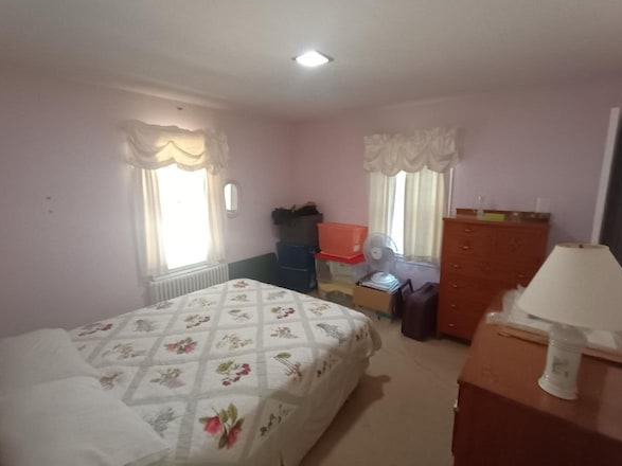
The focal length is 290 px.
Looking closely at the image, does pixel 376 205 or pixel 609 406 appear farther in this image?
pixel 376 205

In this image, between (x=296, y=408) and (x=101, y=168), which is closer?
(x=296, y=408)

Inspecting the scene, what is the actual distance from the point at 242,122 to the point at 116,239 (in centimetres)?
187

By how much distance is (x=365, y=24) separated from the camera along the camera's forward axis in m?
1.42

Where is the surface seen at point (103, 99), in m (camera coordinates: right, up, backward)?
(-1.68, 1.09, -2.32)

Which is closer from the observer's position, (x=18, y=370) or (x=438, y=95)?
(x=18, y=370)

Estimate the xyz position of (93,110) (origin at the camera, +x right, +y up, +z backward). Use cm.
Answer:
(-173, 98, -228)

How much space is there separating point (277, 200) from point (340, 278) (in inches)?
53.1

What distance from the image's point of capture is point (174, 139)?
107 inches

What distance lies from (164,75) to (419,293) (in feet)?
9.47

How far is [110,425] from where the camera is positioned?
3.36ft

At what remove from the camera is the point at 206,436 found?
3.75 feet

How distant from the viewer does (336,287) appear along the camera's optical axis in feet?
11.9

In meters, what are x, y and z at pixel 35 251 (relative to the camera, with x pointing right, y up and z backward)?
(-2.01, -0.13, -2.09)

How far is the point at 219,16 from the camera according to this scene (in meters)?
1.34

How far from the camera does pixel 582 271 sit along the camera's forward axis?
98cm

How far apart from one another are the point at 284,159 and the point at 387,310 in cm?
237

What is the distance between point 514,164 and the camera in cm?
267

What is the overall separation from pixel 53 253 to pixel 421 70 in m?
3.02

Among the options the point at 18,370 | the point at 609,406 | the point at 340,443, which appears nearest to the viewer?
the point at 609,406

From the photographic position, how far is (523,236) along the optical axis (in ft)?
7.78

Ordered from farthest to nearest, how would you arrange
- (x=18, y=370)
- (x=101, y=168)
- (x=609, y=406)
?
1. (x=101, y=168)
2. (x=18, y=370)
3. (x=609, y=406)

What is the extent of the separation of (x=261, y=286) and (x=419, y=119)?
7.76 feet
